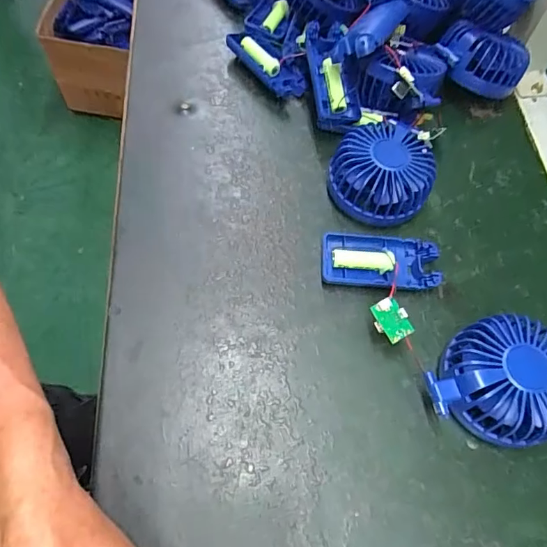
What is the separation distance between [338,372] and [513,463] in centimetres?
13.4

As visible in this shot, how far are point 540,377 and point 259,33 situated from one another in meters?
0.413

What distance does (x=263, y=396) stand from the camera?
0.326m

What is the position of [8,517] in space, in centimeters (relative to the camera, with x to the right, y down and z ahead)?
(-12.6, 11.6, 21.5)

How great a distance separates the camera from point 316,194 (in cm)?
41.4

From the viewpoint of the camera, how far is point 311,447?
312 millimetres

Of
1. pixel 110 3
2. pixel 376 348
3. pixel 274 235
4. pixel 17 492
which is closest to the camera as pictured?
pixel 17 492

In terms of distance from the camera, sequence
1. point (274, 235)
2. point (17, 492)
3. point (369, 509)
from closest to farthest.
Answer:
1. point (17, 492)
2. point (369, 509)
3. point (274, 235)

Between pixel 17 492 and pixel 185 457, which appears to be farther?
pixel 185 457

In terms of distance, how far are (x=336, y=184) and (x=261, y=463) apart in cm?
23.0

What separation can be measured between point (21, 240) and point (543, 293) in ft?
3.984

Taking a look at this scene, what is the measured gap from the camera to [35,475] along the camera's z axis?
0.746ft

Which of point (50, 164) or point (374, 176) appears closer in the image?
point (374, 176)

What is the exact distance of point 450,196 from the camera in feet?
1.380

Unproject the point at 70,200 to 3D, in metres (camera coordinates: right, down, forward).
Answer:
(-0.554, -0.199, 1.248)

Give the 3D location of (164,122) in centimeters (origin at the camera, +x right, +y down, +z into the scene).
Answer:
(-10.3, -14.2, 43.4)

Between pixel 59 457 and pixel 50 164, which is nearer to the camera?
pixel 59 457

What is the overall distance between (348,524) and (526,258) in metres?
0.265

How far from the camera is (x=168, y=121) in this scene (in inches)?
17.13

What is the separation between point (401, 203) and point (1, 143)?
1456 millimetres

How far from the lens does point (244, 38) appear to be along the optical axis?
0.466m

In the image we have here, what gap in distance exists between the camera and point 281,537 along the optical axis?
0.937ft

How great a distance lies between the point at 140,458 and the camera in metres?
0.301
